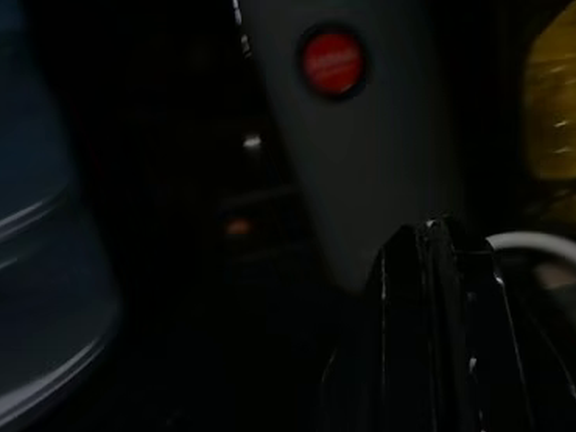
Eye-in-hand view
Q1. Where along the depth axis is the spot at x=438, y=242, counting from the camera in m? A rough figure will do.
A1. 0.09 m

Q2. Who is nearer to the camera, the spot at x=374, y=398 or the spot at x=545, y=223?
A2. The spot at x=374, y=398

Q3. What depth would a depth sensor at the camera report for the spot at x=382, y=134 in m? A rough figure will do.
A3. 0.35 m

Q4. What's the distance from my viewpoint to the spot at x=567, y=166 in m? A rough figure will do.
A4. 0.42 m

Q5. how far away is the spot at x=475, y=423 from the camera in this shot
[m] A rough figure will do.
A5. 0.06 m

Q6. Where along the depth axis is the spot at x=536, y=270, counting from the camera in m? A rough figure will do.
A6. 0.40 m

